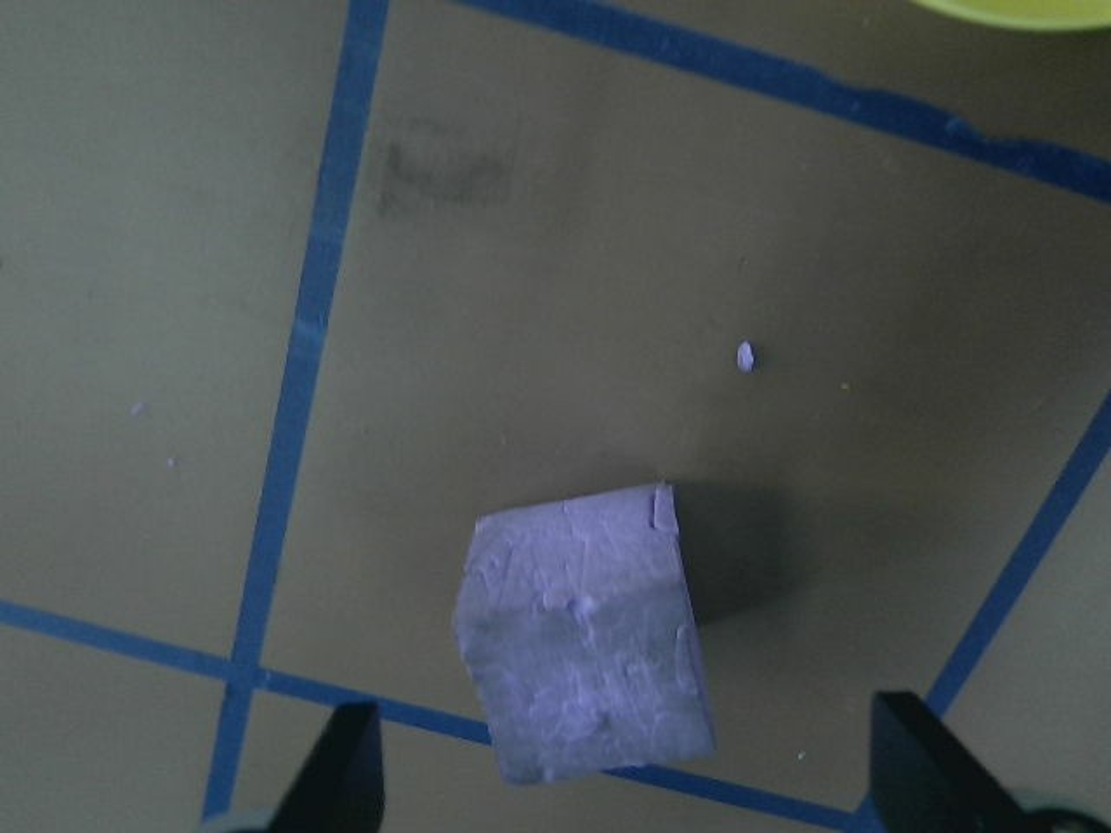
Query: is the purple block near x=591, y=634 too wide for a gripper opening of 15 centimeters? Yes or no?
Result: No.
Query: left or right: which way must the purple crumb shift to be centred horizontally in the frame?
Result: left
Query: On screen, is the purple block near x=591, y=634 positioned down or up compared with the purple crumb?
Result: down
